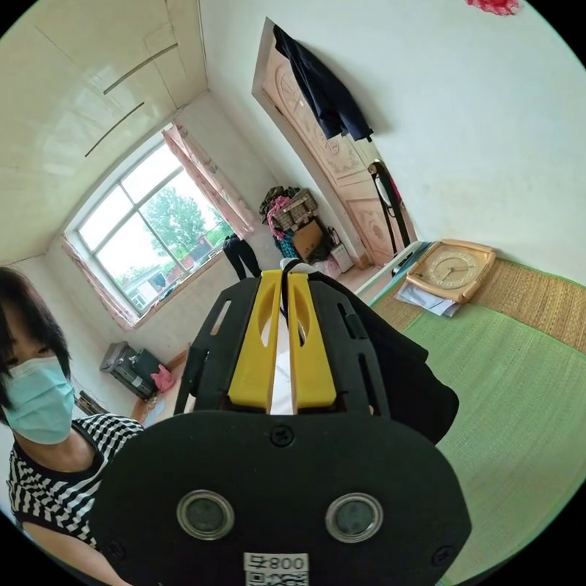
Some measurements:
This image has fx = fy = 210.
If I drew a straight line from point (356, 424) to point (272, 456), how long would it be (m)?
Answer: 0.024 m
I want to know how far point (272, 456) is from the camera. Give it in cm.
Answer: 4.3 cm
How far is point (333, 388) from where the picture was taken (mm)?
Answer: 65 mm
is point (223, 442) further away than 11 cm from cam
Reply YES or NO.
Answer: NO
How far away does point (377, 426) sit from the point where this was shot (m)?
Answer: 0.049 m
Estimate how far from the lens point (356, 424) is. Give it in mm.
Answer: 50 mm
